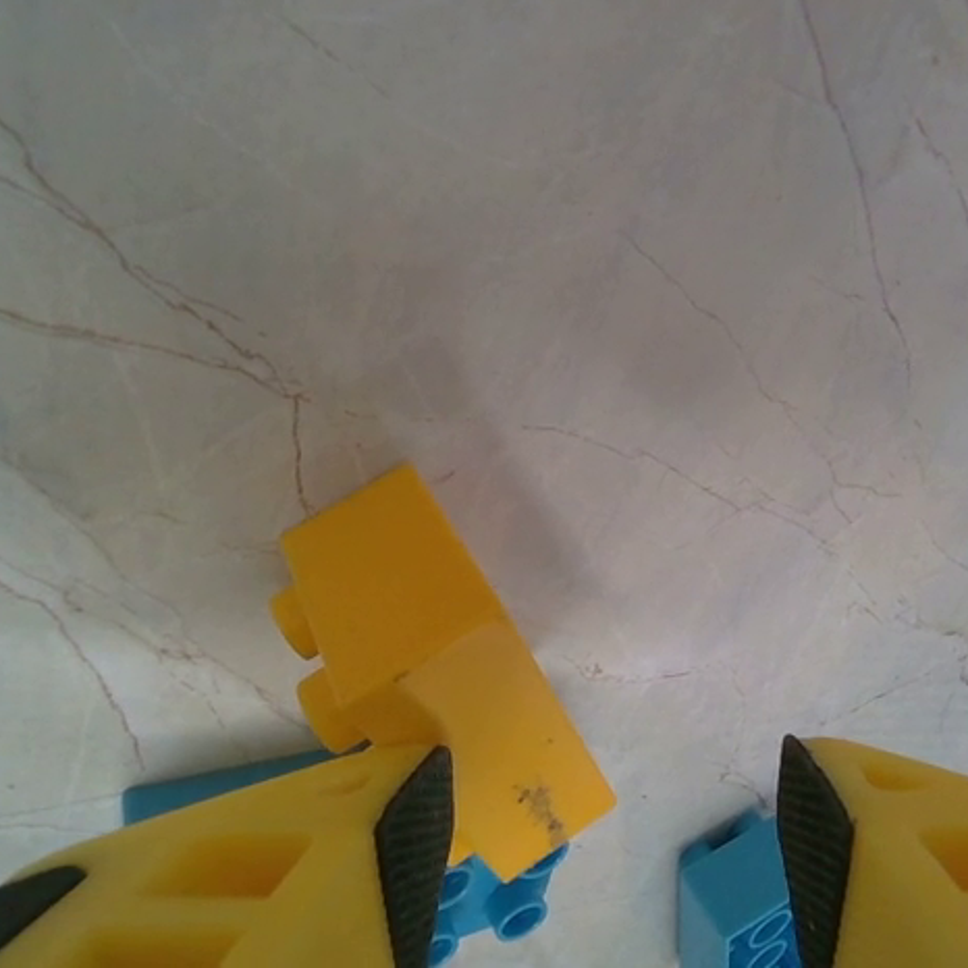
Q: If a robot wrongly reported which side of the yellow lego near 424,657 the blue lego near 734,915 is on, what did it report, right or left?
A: left
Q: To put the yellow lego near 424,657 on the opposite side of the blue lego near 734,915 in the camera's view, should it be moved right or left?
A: right
